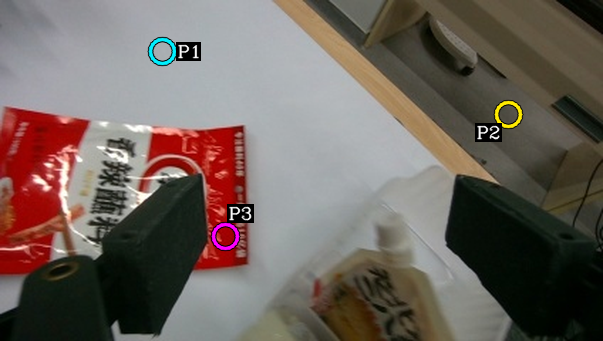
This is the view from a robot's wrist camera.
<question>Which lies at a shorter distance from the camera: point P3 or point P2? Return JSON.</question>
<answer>{"result": "point P3"}</answer>
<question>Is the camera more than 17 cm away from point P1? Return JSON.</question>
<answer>{"result": true}</answer>
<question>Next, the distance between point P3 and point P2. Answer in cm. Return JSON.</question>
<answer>{"result_cm": 188.2}</answer>
